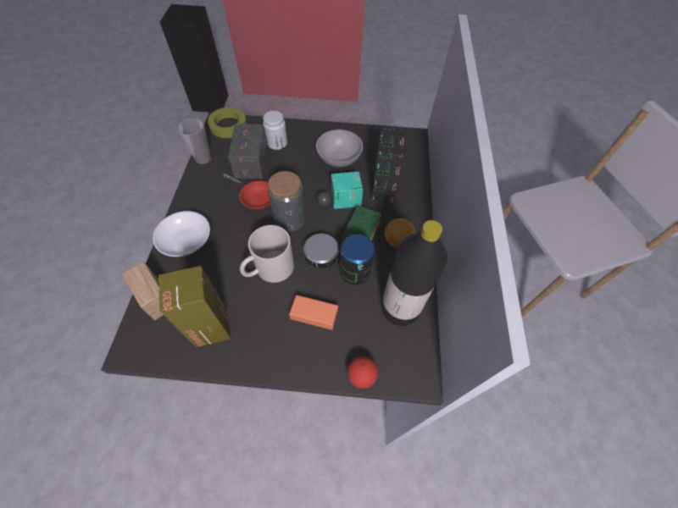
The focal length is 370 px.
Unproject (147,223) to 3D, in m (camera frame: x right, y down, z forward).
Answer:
(-1.058, -0.171, 2.053)

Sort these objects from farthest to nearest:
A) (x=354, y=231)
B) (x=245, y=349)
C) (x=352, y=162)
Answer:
(x=352, y=162) → (x=354, y=231) → (x=245, y=349)

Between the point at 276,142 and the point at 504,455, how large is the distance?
1475 mm

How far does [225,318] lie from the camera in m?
0.778

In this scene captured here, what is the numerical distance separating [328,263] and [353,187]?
21.2cm

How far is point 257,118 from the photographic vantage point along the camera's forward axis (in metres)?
1.174

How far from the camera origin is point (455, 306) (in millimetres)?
711

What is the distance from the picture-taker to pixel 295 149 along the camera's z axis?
3.622 ft

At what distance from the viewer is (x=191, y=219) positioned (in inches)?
37.06

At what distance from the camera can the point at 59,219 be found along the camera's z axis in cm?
205.3

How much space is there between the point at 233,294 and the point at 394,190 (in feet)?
1.571

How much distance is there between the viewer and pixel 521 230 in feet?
6.814

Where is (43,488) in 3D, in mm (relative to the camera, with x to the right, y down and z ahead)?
(-1115, 888, 1400)

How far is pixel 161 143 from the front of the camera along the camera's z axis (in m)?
2.383

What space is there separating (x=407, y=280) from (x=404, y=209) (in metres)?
0.385

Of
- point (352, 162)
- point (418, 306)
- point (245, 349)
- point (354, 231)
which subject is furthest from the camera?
point (352, 162)

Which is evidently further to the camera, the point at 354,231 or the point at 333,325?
the point at 354,231

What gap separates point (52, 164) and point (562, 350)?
9.889 ft

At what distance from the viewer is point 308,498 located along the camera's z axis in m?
1.401

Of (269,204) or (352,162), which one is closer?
(269,204)

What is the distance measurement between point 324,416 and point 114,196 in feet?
5.594

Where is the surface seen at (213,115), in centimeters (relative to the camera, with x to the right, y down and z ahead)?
(-38.7, -42.6, 114.0)

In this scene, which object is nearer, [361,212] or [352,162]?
[361,212]
